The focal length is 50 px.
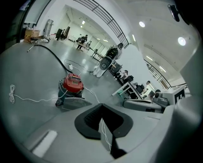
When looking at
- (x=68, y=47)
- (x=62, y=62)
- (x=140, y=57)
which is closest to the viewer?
(x=62, y=62)

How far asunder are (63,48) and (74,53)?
0.584 meters

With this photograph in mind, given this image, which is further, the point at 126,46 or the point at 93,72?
the point at 126,46

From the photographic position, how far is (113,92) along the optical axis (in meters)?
1.939

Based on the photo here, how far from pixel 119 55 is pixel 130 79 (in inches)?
113.64

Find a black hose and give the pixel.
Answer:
(55,56)

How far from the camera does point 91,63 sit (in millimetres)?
2717

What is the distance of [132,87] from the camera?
128.0cm

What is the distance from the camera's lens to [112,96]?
66.53 inches

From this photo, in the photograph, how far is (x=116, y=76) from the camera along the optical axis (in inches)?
156.67

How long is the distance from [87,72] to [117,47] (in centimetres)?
129.9

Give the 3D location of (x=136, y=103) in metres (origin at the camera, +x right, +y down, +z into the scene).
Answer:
(0.089, 0.057, 0.099)

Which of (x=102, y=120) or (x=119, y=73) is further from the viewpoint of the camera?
(x=119, y=73)

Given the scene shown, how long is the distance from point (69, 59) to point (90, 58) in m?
2.320

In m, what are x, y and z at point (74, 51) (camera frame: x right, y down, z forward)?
(-1.552, -1.655, 2.262)

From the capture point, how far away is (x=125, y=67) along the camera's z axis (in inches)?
163.50

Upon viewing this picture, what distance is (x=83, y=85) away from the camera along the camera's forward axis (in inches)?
44.41
